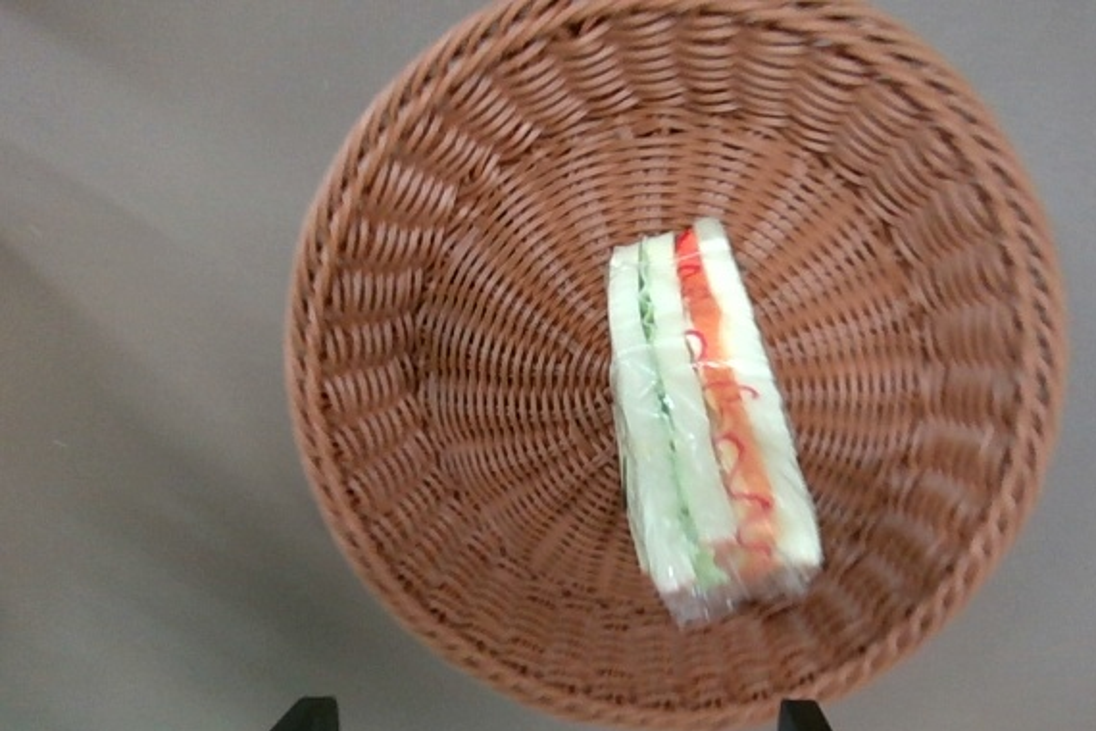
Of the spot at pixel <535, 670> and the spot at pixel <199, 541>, the spot at pixel <199, 541> is lower.
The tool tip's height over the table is 193 millimetres.
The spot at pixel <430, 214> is 20 millimetres above the table.
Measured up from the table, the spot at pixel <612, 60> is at 32 millimetres.
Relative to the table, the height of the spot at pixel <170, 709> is 0 millimetres.
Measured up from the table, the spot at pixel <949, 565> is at 51 millimetres.
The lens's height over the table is 331 millimetres.
